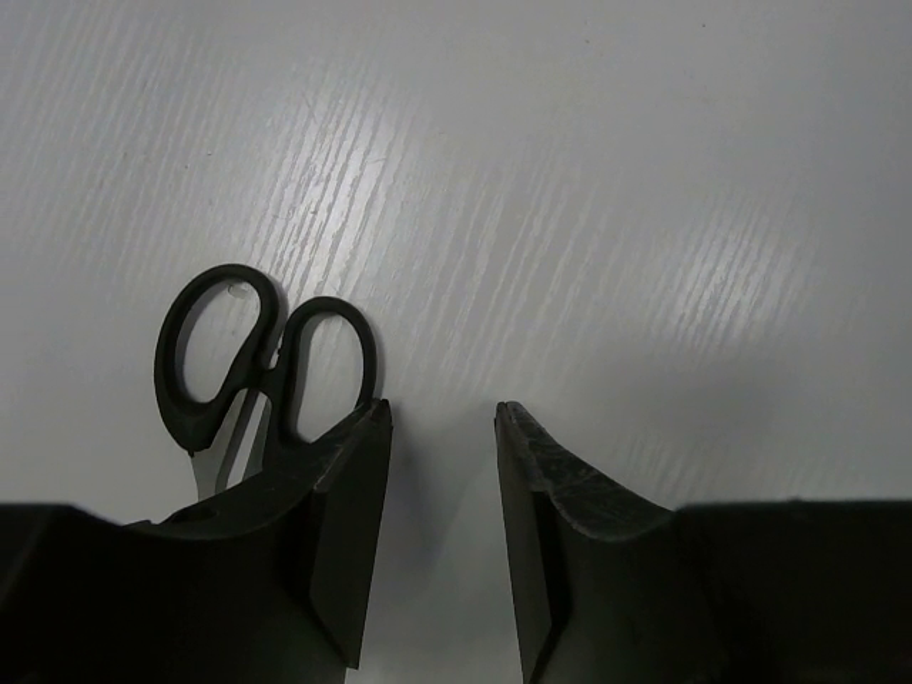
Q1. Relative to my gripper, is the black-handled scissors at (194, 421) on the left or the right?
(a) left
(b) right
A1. a

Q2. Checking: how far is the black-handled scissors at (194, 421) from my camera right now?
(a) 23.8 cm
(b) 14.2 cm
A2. b

